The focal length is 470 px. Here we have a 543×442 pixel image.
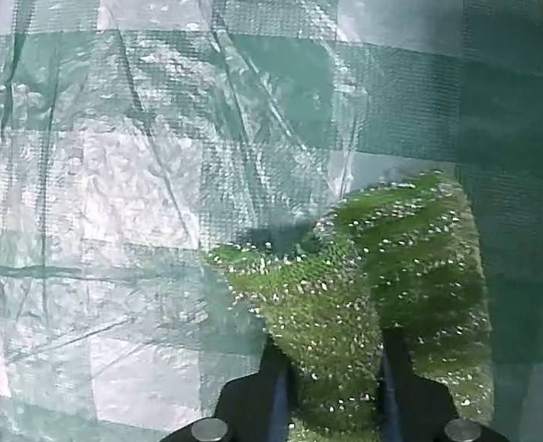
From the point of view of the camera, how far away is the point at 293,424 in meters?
0.110

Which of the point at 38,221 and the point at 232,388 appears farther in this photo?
the point at 38,221

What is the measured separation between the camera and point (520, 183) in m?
0.114

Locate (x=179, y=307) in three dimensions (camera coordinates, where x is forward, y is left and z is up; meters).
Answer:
(0.125, 0.025, -0.023)

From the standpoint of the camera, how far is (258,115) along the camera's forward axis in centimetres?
11.6

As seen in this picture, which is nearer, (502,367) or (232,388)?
(232,388)

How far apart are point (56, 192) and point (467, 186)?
0.112 metres

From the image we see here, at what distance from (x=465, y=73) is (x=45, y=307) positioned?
0.135 metres

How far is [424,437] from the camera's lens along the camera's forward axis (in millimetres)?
76

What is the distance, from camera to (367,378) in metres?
0.103

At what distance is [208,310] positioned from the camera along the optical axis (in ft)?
0.409

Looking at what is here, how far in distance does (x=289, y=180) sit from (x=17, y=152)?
3.08 inches

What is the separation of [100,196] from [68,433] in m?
0.079

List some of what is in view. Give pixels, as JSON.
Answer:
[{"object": "green glitter scouring cloth", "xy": [373, 301]}]

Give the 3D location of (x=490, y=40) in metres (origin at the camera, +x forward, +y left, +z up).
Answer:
(0.108, -0.057, 0.049)

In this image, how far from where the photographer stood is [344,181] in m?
0.117

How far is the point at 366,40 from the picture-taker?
0.363 feet
